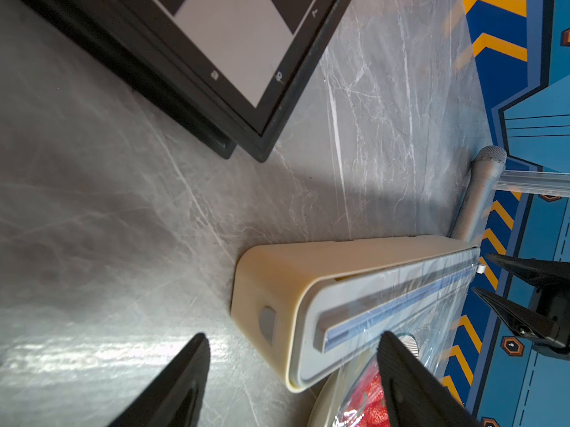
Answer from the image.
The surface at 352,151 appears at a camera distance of 8 inches.
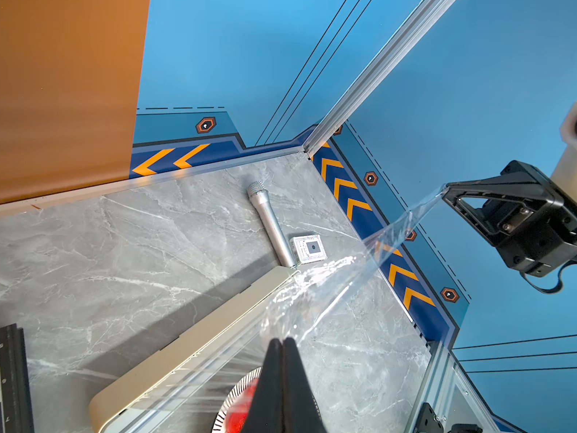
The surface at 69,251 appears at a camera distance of 15 inches.
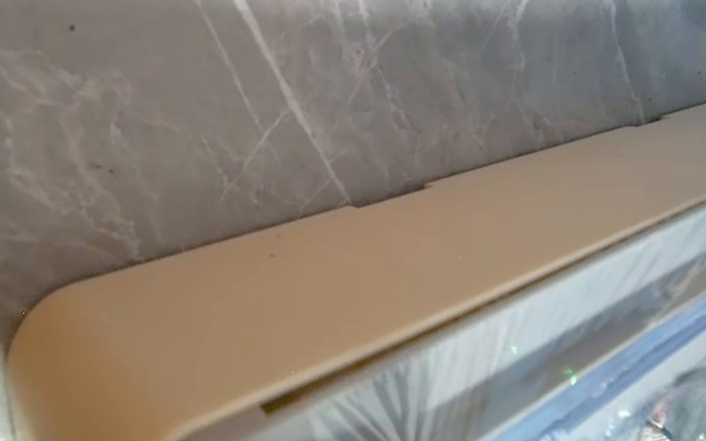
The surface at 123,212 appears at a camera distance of 5 inches.
